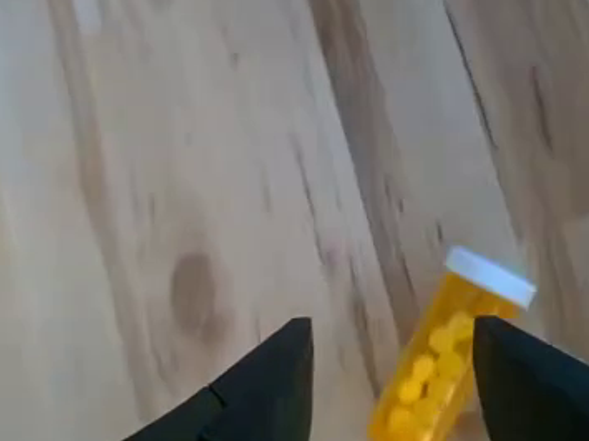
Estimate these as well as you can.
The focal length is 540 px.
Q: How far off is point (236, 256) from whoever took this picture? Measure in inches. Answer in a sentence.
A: The camera is 7.4 in from point (236, 256).
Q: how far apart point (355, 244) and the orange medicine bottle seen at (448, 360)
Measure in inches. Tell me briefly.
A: Straight line: 1.9 in.
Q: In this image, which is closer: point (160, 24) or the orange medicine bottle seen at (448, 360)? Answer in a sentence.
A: The orange medicine bottle seen at (448, 360) is closest.
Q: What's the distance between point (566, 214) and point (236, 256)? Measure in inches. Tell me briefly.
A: Estimated: 4.3 in.
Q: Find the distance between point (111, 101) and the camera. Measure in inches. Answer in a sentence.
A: I'd say 8.2 in.
